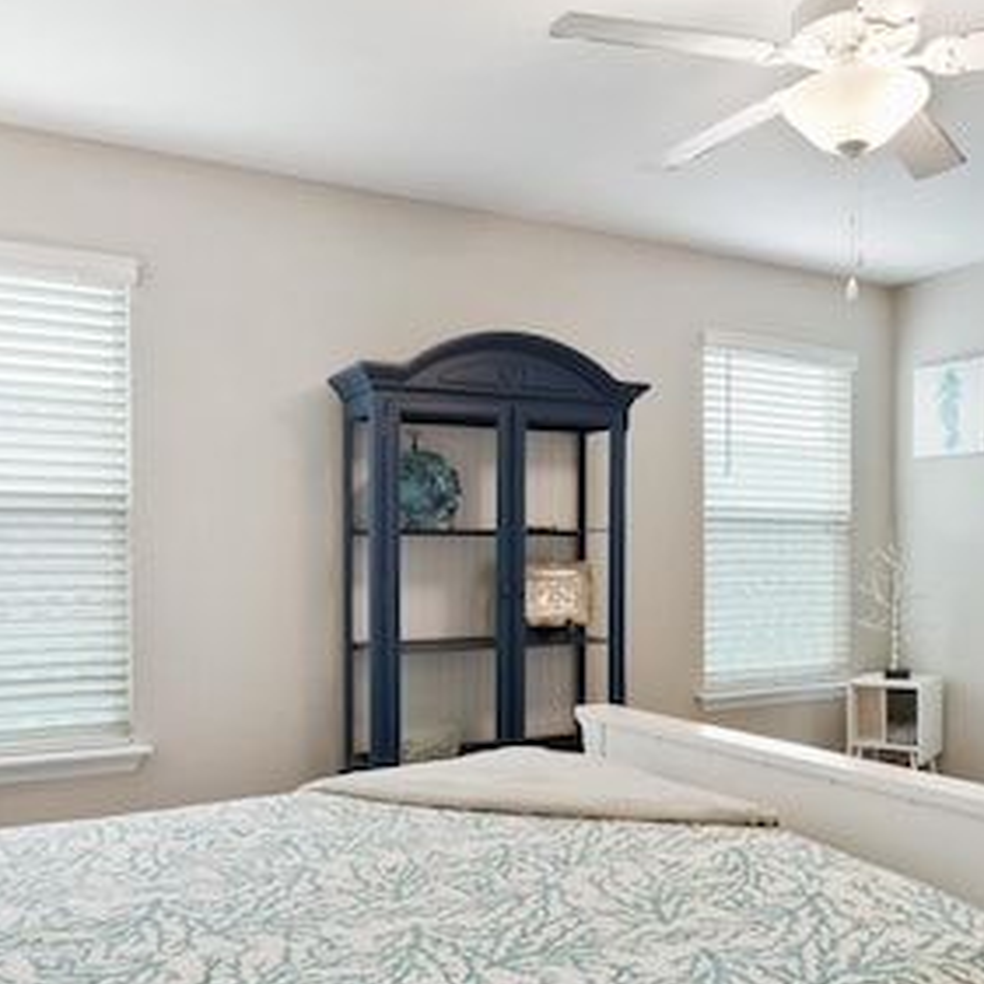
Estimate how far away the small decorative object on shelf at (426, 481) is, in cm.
360.9
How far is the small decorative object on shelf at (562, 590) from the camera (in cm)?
376.2
